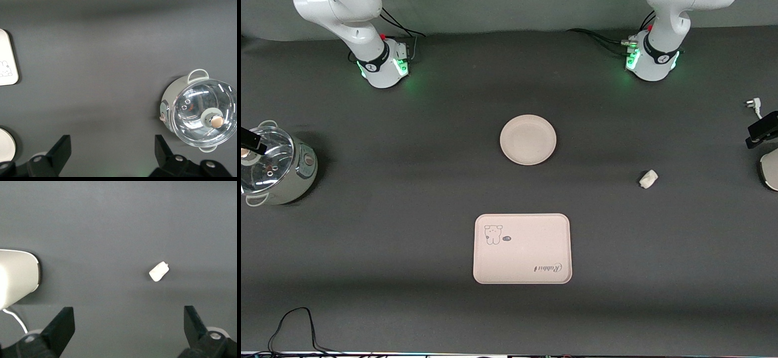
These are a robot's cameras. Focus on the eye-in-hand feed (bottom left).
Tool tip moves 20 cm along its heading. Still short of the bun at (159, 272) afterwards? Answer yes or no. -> yes
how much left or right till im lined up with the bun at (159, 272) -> Roughly 6.6 cm to the right for the bun at (159, 272).
